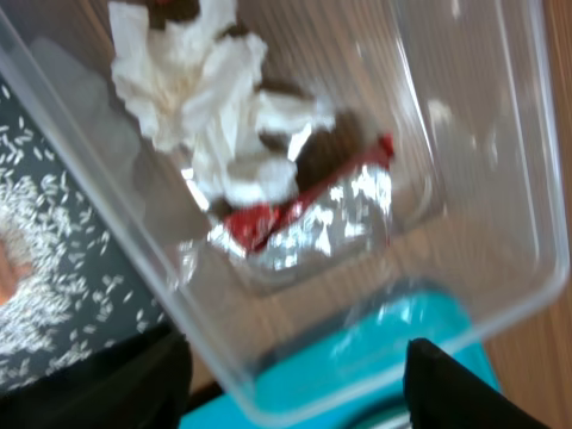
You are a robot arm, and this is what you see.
As for the point at 405,24 and the point at 515,222, the farther away is the point at 515,222.
Seen from the camera, the point at 334,356 lies at a depth of 316 mm.
The distance separating the point at 247,80 and the point at 334,356 is roughly 229 mm.
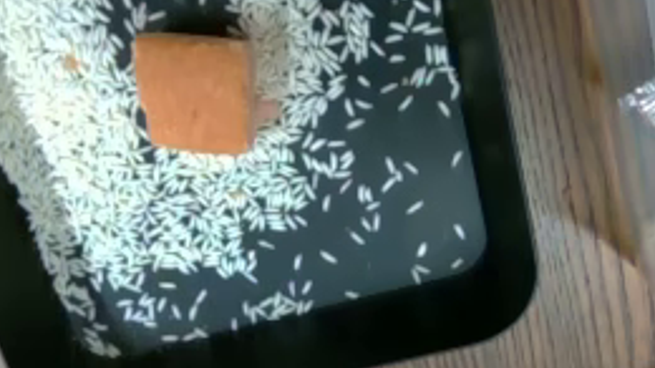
Seen from the camera, the point at 374,61 lies at a depth of 291 mm.
The distance separating the point at 11,258 and the point at 472,273 is roughly 172 mm.
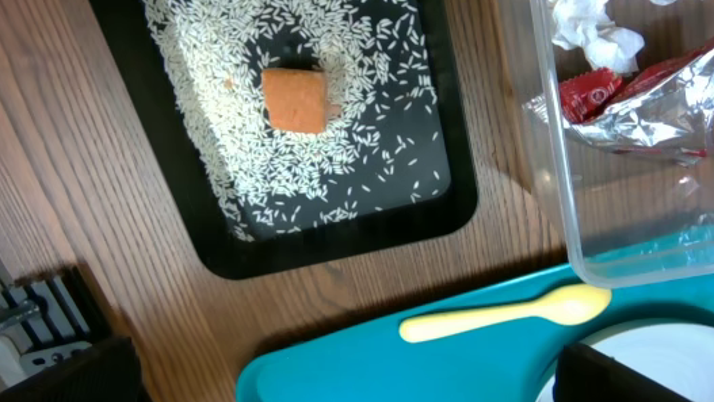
Seen from the camera, the point at 656,222 lies at a depth of 317 mm.
The distance separating the point at 656,222 and the point at 384,224 is roughly 196 mm.
